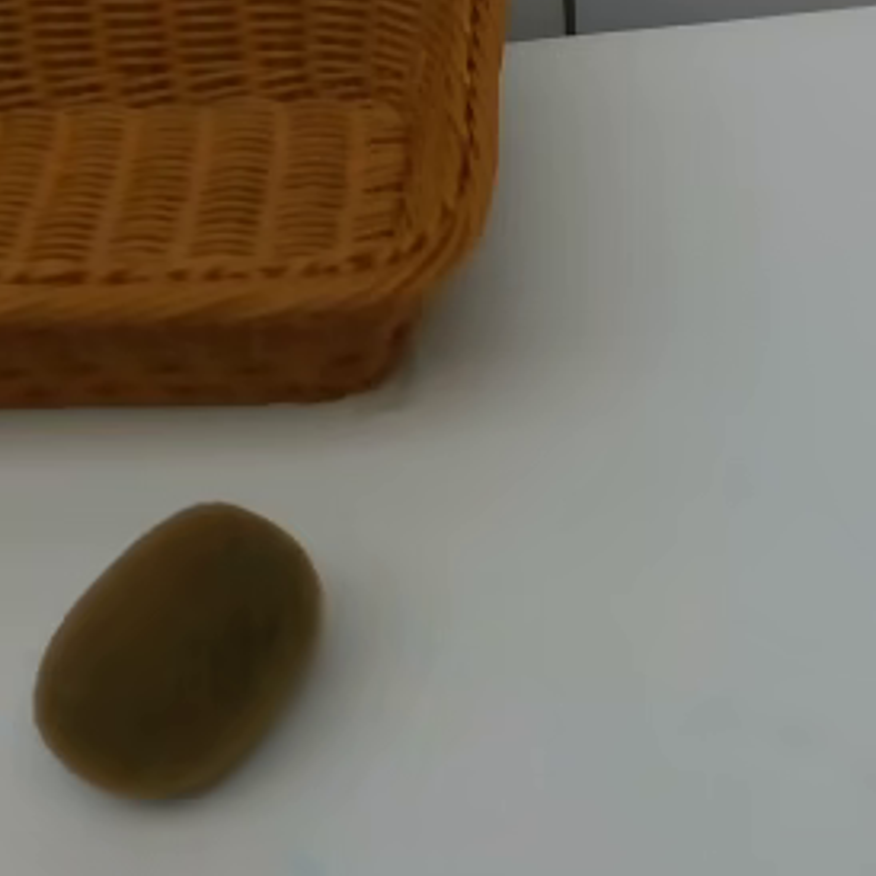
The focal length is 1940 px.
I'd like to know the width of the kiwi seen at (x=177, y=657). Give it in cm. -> 7.8 cm
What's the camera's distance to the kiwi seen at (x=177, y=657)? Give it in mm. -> 454 mm
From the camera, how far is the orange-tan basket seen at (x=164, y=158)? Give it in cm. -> 64.8 cm
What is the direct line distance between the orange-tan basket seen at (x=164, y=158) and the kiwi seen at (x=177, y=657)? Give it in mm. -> 250 mm
